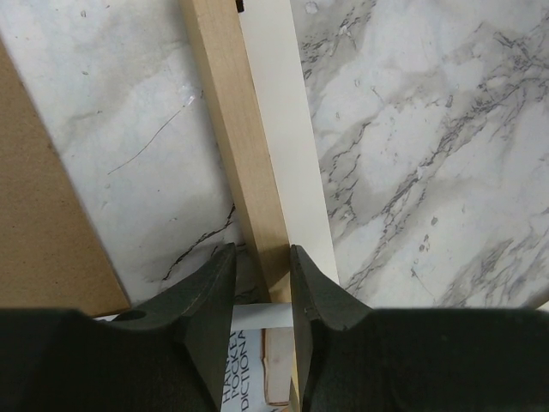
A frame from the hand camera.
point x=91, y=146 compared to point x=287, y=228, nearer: point x=91, y=146
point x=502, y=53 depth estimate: 206mm
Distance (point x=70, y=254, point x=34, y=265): 12mm
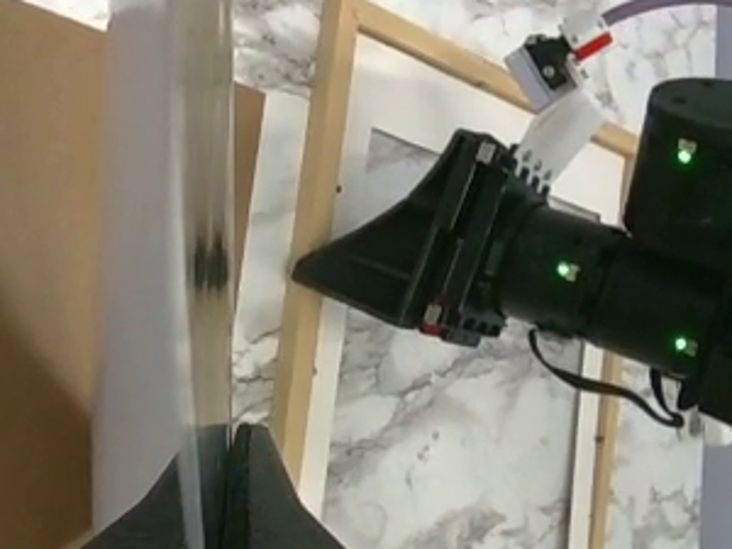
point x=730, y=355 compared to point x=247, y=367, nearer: point x=730, y=355
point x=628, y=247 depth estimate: 439mm
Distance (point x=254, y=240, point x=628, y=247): 192mm
